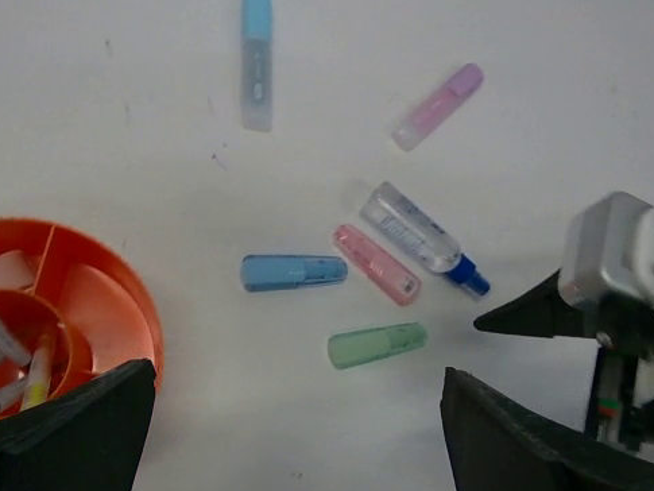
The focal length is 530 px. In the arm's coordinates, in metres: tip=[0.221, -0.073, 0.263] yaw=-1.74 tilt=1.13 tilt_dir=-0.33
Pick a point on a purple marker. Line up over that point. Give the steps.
Purple marker: at (467, 81)
Where the gripper would land: (199, 410)
Error right in the picture: about 0.223 m
Error up in the picture: about 0.303 m
Picture right, in the arm's axes = (cos(yaw), sin(yaw)) = (cos(-1.74), sin(-1.74)) = (-0.168, -0.986)
Picture up, in the arm's axes = (-sin(yaw), cos(yaw)) = (0.986, -0.168)
Move = error right * picture right + error up * picture up = 0.223 * (-0.168, -0.986) + 0.303 * (0.986, -0.168) = (0.261, -0.271) m
New position = tip + move = (0.221, -0.073) + (0.261, -0.271) = (0.482, -0.344) m
Distance to move = sqrt(0.261^2 + (-0.271)^2) = 0.376 m
Already lined up (within 0.02 m)? 0.376 >= 0.02, so no
